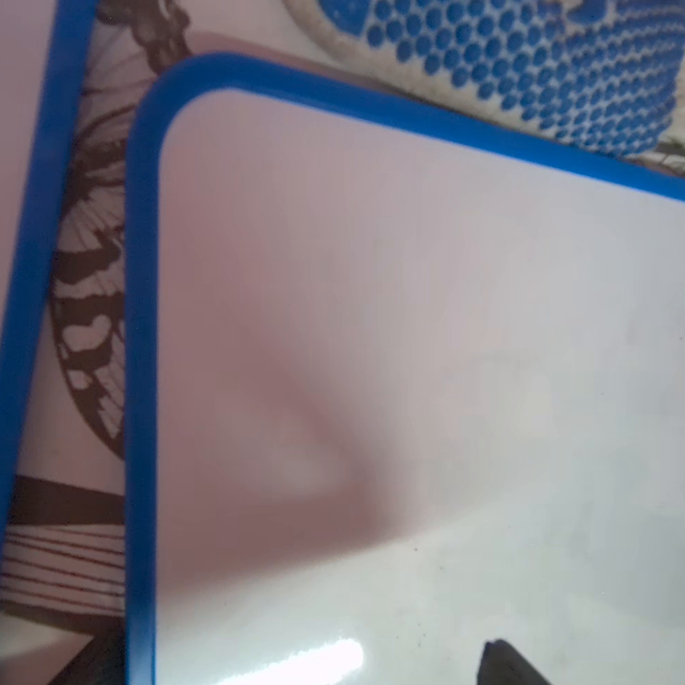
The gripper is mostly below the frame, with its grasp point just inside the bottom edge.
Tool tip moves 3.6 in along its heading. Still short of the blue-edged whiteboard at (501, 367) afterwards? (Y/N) N.
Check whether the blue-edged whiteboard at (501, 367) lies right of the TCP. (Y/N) Y.
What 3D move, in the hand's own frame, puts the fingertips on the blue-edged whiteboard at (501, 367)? 2.0 in to the right, 1.6 in up and 1.9 in forward.
